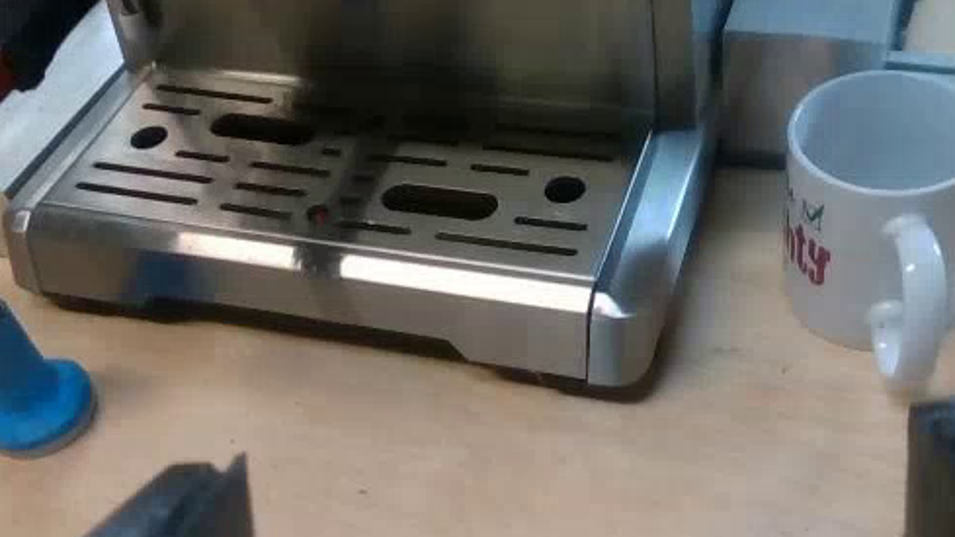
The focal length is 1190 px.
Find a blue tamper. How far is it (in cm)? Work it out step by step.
Pixel: (40, 405)
Endpoints: (3, 300), (48, 452)
Size in pixels = √((48 − 3)² + (452 − 300)²) = 159 px
Actual size ≈ 7.3 cm
Distance from the camera = focal length × actual size / size in pixels = 1190 × 7.3 / 159 = 54.6 cm
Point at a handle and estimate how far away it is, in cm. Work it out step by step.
Pixel: (907, 329)
Endpoints: (909, 215), (909, 383)
Size in pixels = 383 − 215 = 168 px
Actual size ≈ 6.8 cm
Distance from the camera = focal length × actual size / size in pixels = 1190 × 6.8 / 168 = 48.2 cm
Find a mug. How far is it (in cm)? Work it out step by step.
Pixel: (889, 147)
Endpoints: (847, 344), (904, 72)
Size in pixels = √((904 − 847)² + (344 − 72)²) = 278 px
Actual size ≈ 12.1 cm
Distance from the camera = focal length × actual size / size in pixels = 1190 × 12.1 / 278 = 51.8 cm
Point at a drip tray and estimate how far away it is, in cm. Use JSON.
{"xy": [452, 225], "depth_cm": 53.8}
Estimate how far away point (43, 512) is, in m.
0.520
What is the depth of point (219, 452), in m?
0.532
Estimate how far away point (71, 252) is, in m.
0.573
